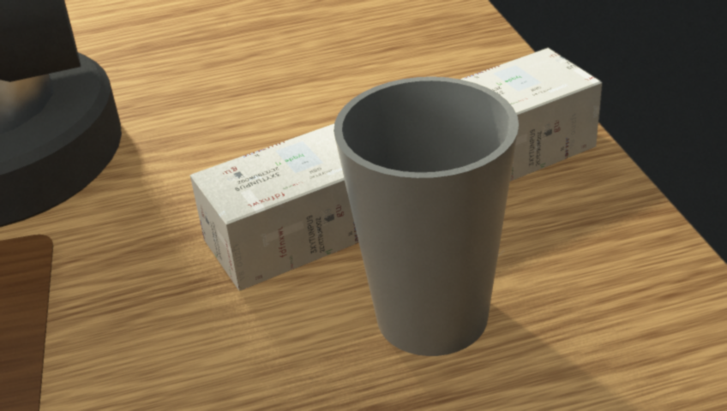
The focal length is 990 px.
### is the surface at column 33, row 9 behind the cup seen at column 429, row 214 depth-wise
yes

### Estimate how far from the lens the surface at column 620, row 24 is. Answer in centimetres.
205.4 cm

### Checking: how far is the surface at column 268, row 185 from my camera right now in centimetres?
42.2 cm

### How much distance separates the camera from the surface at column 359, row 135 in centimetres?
37.0 cm

